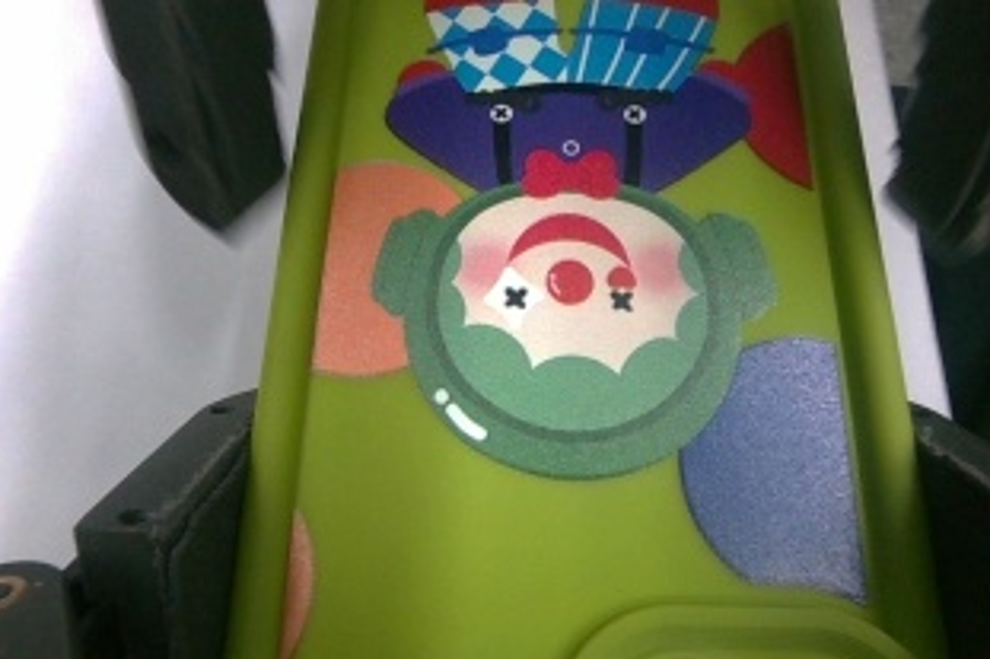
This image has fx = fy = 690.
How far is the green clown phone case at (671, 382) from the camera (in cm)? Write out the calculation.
True size ~ 7.0 cm
Edges: (259, 382), (902, 382)
Size in the image = 902 - 259 = 643 px
Distance = focal length * true size / size in the image = 690 * 7.0 / 643 = 7.5 cm
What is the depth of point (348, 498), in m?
0.073
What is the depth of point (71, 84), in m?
0.173
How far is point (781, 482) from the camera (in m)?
0.073
